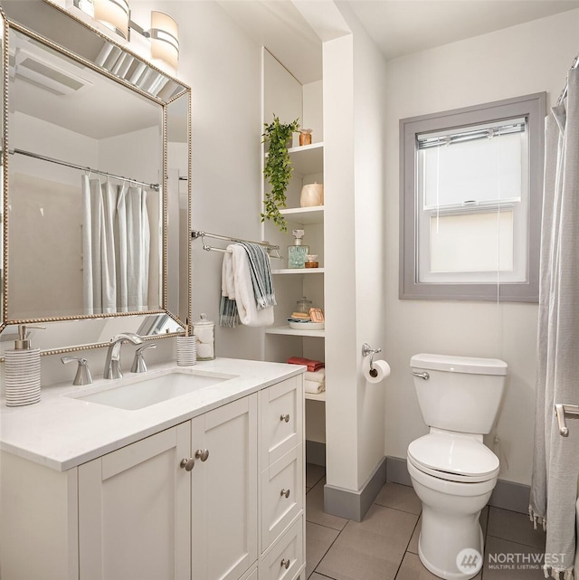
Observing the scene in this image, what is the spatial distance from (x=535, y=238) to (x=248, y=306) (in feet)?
5.03

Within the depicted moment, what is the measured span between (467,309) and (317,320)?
85 centimetres

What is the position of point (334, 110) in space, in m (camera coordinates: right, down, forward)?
(0.23, -0.91, 2.04)

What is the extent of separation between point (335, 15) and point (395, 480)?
2.54 m

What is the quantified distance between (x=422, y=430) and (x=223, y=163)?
6.17 feet

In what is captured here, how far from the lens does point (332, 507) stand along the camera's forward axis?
82.6 inches

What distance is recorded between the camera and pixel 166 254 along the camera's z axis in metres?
1.66

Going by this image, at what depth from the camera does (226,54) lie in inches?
82.2

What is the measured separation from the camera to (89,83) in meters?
1.36

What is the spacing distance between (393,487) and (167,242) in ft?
6.27

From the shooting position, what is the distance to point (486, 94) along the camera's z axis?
2.24 meters

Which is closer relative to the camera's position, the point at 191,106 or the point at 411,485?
the point at 191,106

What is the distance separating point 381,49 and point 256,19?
75cm

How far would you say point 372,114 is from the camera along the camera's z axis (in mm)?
2254

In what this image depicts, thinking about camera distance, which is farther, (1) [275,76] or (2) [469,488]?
(1) [275,76]

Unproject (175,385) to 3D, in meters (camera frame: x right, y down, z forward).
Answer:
(-0.43, 0.36, 1.53)

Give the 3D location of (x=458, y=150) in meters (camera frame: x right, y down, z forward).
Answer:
(0.99, -0.81, 2.36)

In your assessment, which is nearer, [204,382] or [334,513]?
[204,382]

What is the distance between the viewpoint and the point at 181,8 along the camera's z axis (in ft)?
5.83

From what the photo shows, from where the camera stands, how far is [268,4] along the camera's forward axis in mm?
2021

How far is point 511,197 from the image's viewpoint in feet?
7.26

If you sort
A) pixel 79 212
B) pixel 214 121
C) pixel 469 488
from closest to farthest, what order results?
pixel 79 212 → pixel 469 488 → pixel 214 121

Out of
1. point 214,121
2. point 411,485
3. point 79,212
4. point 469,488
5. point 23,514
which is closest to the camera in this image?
point 23,514
